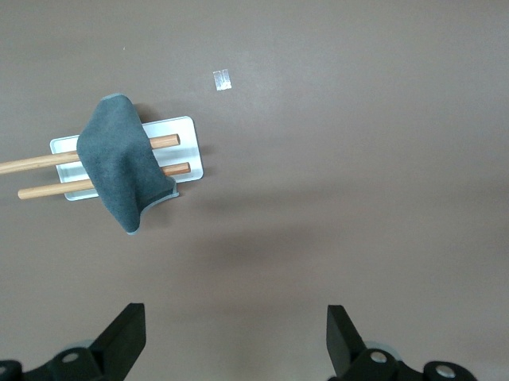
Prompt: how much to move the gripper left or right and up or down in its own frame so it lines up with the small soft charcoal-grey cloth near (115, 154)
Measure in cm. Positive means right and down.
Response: [-16.3, -9.2]

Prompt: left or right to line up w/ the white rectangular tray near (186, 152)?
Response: left

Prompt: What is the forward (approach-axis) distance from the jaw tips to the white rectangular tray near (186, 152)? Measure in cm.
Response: 36.1

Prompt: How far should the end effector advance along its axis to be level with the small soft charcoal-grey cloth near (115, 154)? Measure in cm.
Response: 22.0

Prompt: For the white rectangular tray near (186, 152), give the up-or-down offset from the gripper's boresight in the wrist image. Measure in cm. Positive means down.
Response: -10.0

